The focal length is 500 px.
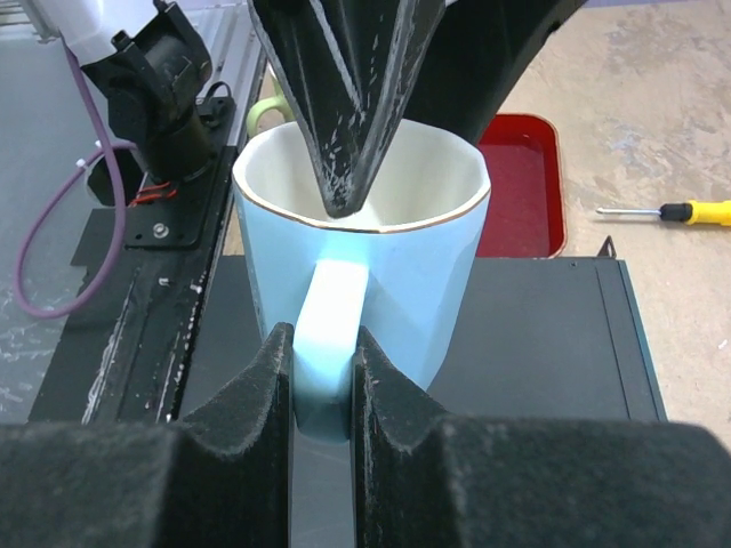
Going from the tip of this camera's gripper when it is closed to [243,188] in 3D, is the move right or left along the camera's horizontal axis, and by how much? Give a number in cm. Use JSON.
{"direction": "left", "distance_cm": 2.4}

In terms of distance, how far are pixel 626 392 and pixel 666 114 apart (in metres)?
0.314

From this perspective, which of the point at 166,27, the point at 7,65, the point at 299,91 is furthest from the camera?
the point at 7,65

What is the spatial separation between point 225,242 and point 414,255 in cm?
32.8

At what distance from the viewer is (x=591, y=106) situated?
49.7 centimetres

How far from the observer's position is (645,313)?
37.4cm

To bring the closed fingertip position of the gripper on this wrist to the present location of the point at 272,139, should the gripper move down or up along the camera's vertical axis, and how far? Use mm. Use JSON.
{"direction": "up", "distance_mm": 66}

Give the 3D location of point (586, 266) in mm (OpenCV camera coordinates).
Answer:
(149, -5, 347)

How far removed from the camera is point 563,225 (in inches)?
15.67

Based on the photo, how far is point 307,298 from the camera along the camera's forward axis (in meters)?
0.126

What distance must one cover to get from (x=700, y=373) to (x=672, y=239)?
11.4cm

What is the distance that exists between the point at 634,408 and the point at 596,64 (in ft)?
1.270

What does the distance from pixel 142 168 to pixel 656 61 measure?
0.528 meters

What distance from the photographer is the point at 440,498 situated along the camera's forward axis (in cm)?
3.3

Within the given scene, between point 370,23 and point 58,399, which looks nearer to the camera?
point 370,23

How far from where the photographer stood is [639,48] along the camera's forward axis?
0.540 metres

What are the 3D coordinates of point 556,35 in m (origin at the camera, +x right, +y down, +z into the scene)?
(0.209, -0.262, 0.562)

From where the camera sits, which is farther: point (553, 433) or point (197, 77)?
point (197, 77)

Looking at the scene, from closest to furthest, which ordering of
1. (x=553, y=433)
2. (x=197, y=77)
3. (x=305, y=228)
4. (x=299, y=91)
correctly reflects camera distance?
(x=553, y=433) → (x=305, y=228) → (x=299, y=91) → (x=197, y=77)

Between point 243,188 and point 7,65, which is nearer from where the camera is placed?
point 243,188

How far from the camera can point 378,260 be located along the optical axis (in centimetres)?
13.9

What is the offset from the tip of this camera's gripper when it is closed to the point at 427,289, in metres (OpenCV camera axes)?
(0.031, -0.013, 0.004)

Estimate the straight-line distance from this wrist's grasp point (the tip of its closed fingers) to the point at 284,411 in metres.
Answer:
0.067

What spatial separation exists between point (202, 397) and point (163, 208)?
211mm

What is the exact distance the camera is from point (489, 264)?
1.161ft

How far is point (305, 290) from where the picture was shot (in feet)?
0.485

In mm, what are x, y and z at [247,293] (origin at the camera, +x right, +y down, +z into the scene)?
(-85, 14, 351)
